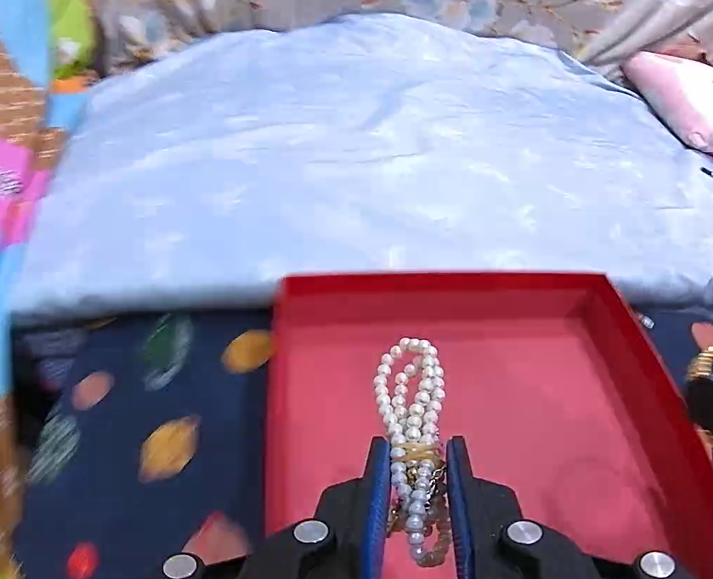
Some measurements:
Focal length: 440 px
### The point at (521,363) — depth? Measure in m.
0.290 meters

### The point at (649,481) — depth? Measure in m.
0.214 meters

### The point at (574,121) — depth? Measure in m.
0.633 meters

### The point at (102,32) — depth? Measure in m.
0.676 meters

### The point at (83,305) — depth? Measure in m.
0.289 meters

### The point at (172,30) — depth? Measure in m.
0.838 meters

